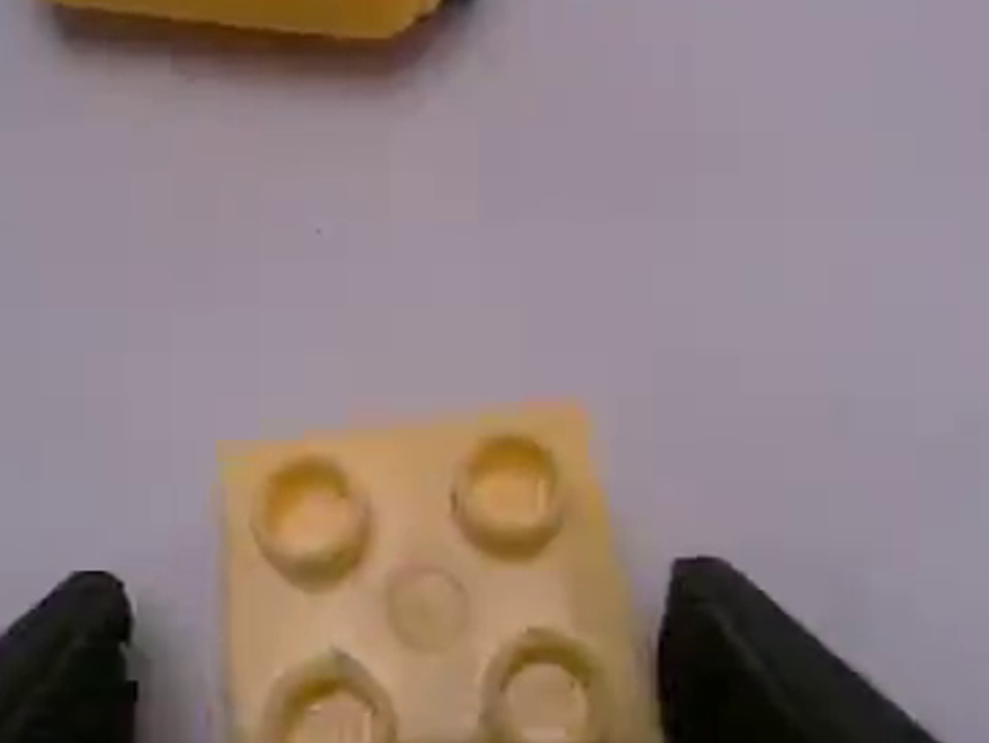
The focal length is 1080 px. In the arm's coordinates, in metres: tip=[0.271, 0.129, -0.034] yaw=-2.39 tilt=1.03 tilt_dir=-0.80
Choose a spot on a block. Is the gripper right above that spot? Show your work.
Block: at (433, 662)
Going straight down, the gripper lands at: (402, 626)
Error right in the image: about 0.003 m
Error up in the image: about -0.004 m
Image right, in the arm's axes = (cos(yaw), sin(yaw)) = (cos(-2.39), sin(-2.39)) = (-0.731, -0.683)
Image up, in the arm's axes = (-sin(yaw), cos(yaw)) = (0.683, -0.731)
Move = error right * image right + error up * image up = 0.003 * (-0.731, -0.683) + (-0.004) * (0.683, -0.731) = (-0.005, 0.001) m
New position = tip + move = (0.271, 0.129) + (-0.005, 0.001) = (0.266, 0.130) m
Distance to move = sqrt((-0.005)^2 + 0.001^2) = 0.005 m
Lined up (within 0.02 m)? 0.005 < 0.02, so yes
